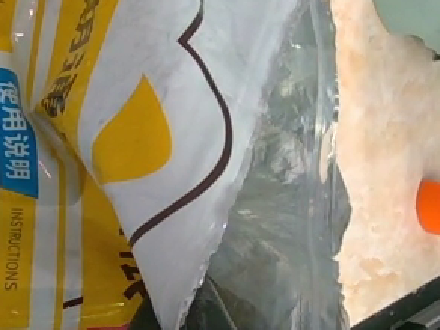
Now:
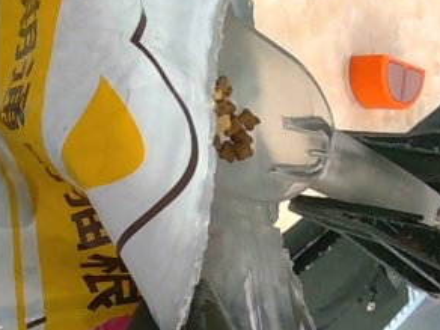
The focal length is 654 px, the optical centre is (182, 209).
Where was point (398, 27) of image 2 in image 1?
out of view
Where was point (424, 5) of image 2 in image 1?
out of view
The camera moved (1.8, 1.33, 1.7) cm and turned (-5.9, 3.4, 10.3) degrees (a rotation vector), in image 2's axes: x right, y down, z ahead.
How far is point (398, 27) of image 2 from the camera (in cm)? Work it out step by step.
In image 1: out of view, so can't triangulate
Estimated depth ≈ 57.0 cm
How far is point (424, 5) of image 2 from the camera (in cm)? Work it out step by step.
In image 1: out of view, so can't triangulate
Estimated depth ≈ 59.0 cm
